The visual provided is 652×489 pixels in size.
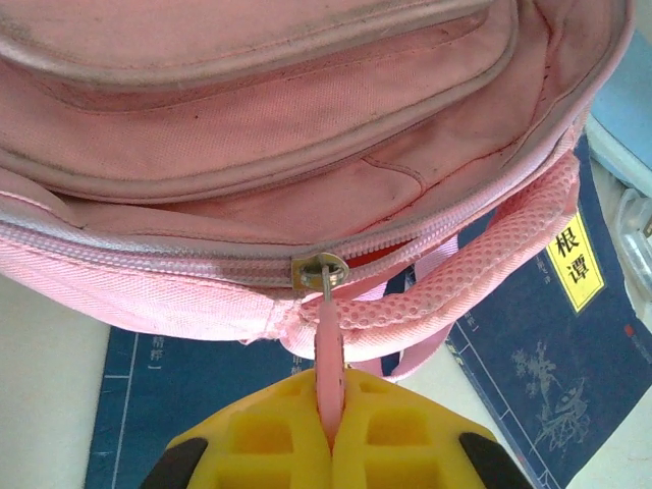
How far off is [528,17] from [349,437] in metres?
0.196

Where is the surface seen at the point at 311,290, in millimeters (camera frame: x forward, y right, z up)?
(100, -4, -12)

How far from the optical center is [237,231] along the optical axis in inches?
4.34

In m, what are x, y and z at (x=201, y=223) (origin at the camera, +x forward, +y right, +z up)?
(0.110, -0.034, 0.006)

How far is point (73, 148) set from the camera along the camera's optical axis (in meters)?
0.112

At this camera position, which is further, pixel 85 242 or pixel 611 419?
pixel 611 419

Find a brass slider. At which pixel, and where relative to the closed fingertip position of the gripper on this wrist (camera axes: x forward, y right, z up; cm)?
(319,271), offset (0.4, -0.3, 2.8)

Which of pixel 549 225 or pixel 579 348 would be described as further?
pixel 579 348

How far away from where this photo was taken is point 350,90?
0.142m

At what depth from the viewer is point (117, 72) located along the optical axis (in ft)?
0.368

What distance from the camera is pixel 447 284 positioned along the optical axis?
115mm

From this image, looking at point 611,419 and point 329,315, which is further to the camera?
point 611,419

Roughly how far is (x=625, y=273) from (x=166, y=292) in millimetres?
328

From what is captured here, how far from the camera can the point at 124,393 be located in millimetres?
159

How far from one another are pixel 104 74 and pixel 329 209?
2.97 inches

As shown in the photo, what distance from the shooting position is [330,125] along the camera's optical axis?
0.138 meters

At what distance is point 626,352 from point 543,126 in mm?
220

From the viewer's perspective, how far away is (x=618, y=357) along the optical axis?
26.6cm
